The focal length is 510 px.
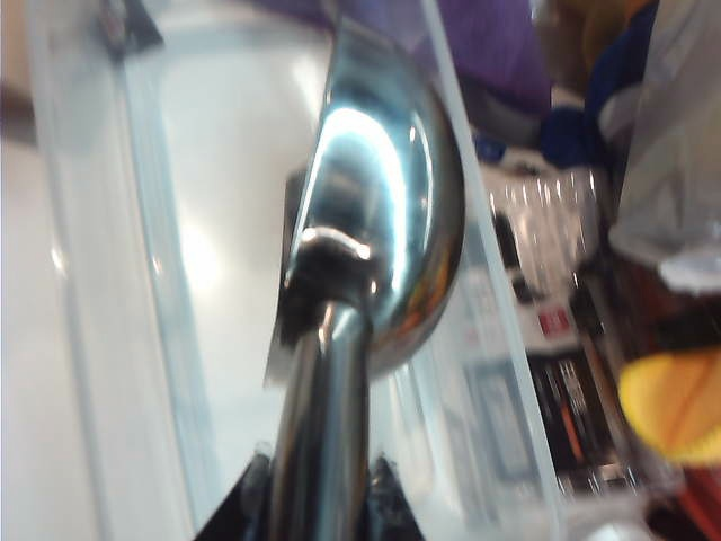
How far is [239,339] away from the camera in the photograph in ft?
0.841

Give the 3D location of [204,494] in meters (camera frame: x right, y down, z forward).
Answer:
(-0.076, 0.105, 0.240)

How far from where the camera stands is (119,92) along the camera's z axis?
0.876 ft

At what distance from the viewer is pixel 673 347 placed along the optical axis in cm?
21.9

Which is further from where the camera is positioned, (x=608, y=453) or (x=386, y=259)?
(x=608, y=453)

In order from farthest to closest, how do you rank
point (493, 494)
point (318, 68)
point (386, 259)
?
point (318, 68) → point (493, 494) → point (386, 259)

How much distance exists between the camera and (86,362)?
9.50 inches

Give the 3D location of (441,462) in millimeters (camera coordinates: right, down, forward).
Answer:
(38, 99, 263)

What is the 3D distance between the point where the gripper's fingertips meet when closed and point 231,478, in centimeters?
17.0

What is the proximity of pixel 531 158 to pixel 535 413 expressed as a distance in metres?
0.140

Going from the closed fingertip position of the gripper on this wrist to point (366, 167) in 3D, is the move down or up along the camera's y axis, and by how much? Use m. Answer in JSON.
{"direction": "up", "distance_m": 0.060}

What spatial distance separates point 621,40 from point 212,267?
242mm

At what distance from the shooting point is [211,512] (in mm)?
239

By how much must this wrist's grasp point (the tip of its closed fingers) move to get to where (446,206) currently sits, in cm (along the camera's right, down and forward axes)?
(2.8, -5.2, 2.5)

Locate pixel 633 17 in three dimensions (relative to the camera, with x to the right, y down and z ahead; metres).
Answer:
(0.147, -0.139, 0.284)

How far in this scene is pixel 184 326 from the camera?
25.3 centimetres

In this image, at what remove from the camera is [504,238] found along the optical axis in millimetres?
277

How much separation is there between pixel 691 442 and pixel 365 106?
0.169 meters

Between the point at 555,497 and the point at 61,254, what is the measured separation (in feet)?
0.885

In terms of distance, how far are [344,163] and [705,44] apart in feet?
0.414

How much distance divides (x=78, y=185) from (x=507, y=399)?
24.0 cm

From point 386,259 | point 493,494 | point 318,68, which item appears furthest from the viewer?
point 318,68

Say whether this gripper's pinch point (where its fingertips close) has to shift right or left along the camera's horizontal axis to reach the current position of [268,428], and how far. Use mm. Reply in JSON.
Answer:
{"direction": "left", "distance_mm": 39}

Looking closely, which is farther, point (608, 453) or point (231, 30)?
point (231, 30)

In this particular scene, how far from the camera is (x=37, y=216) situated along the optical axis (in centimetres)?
24.8

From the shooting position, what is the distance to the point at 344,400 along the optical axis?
0.320ft
